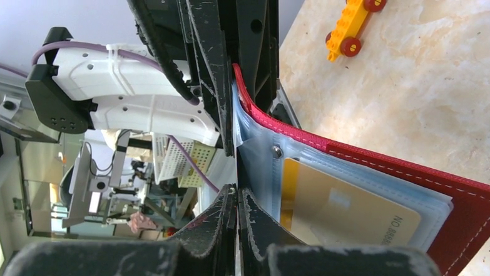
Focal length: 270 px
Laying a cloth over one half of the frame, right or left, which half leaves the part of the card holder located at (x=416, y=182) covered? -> right
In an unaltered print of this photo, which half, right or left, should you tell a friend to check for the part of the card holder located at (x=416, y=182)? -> right
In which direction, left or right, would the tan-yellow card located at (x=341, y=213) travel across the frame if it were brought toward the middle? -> left
